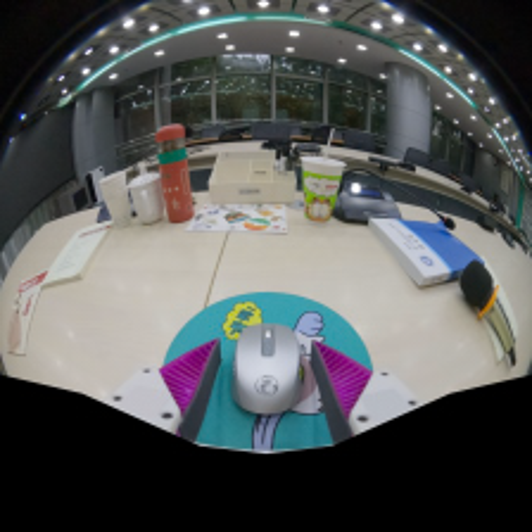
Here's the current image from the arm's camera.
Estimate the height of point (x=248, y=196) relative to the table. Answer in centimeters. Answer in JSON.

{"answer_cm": 1.9}

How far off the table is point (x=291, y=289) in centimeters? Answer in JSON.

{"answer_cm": 0.0}

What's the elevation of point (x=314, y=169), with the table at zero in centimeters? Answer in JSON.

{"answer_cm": 12.0}

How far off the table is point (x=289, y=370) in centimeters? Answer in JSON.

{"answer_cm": 3.4}

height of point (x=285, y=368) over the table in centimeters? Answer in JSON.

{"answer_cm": 3.3}

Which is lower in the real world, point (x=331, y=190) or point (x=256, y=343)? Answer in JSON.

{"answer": "point (x=256, y=343)"}

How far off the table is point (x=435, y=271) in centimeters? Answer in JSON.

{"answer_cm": 2.7}

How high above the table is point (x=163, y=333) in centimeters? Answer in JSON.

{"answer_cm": 0.0}

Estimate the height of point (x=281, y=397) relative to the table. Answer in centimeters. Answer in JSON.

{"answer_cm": 3.0}

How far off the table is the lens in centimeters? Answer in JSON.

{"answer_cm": 20.3}

